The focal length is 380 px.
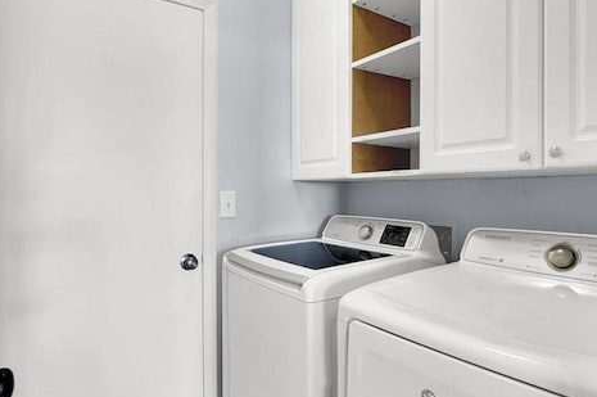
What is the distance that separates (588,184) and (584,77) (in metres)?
0.51

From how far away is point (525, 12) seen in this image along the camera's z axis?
106 cm

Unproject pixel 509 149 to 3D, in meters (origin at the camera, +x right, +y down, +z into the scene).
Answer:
(0.63, -0.15, 1.12)

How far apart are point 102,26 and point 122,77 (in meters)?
0.21

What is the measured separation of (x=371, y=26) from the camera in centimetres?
173

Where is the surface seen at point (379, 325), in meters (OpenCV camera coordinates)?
(0.21, 0.33, 0.98)

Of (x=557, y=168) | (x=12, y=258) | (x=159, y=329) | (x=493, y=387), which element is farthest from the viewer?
(x=159, y=329)

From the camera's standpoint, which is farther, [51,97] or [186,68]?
[186,68]

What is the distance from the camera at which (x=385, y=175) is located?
1.55 meters

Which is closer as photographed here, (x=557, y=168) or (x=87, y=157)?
(x=557, y=168)

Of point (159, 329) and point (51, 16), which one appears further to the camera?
point (159, 329)

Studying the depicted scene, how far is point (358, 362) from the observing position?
3.36ft

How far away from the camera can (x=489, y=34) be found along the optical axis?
1146 mm

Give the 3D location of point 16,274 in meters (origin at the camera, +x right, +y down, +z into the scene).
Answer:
(-1.01, 0.27, 1.37)

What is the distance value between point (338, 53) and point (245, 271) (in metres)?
1.06

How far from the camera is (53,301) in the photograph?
1.45 m

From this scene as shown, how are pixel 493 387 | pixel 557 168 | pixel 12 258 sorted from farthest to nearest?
pixel 12 258, pixel 557 168, pixel 493 387

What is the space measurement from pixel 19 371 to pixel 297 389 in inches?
40.1

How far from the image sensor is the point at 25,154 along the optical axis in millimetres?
1368

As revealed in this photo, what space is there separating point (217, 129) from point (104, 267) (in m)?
0.77

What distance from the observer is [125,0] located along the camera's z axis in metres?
1.54

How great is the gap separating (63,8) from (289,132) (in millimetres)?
1100

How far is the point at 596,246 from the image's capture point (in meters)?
1.18
